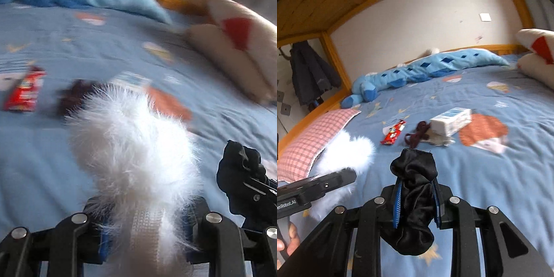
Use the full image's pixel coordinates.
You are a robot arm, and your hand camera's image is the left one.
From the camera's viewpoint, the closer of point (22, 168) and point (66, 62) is point (22, 168).
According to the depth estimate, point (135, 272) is 7 cm from the camera.
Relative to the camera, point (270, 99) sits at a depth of 65 cm.
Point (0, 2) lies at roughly 59 cm from the camera.
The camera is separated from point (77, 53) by 49 cm.
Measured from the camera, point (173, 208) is 8 cm away.
